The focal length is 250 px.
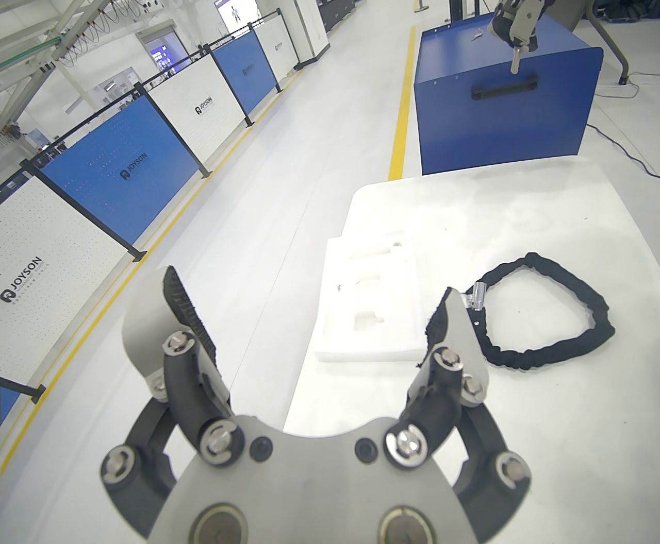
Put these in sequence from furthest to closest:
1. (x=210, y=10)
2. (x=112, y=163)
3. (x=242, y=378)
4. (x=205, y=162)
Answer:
1. (x=210, y=10)
2. (x=205, y=162)
3. (x=112, y=163)
4. (x=242, y=378)

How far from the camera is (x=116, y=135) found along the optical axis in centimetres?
254.8

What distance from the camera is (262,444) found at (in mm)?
60

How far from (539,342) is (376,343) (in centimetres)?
24.8

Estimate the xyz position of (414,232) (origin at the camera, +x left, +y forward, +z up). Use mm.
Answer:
(-239, 597, 108)

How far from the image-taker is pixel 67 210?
225.0cm

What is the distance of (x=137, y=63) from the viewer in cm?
343.0

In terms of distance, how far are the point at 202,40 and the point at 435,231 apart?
19.724ft

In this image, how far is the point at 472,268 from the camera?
48.1 centimetres

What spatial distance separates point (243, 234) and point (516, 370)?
6.699 ft

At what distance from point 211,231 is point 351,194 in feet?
4.594

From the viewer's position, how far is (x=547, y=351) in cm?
33.5

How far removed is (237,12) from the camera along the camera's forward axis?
425.5cm

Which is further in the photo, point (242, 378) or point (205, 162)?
point (205, 162)

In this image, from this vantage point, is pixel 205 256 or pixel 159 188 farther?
pixel 159 188

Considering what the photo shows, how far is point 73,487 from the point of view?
1234 mm

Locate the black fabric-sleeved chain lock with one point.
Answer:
(601, 315)

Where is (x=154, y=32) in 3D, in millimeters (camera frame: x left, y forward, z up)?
(2579, 3556, 3894)
